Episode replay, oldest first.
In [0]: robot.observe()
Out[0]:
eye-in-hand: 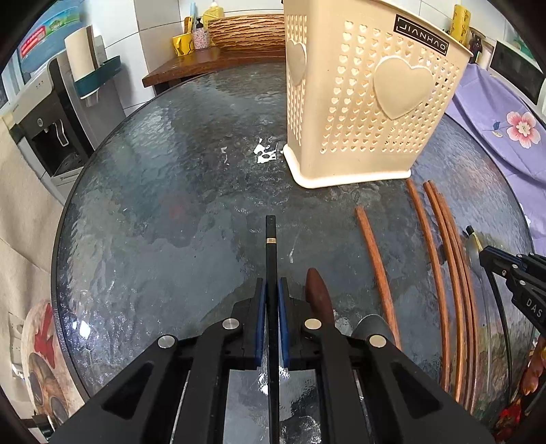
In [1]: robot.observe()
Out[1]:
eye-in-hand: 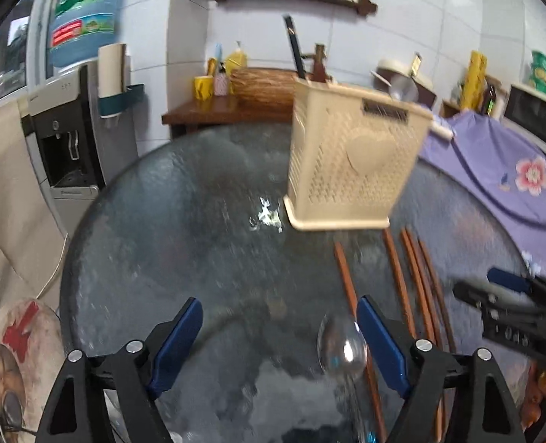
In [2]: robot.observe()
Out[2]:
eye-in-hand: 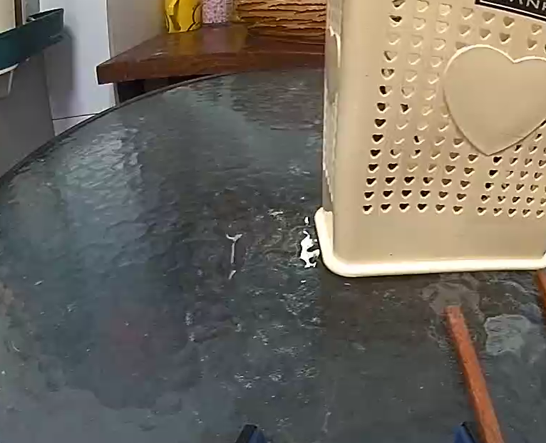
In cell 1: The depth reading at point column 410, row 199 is 34.9 cm.
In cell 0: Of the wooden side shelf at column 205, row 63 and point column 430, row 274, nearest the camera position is point column 430, row 274.
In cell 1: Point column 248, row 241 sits 24.3 cm from the camera.
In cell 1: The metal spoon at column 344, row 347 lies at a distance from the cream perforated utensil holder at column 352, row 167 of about 16.5 cm.
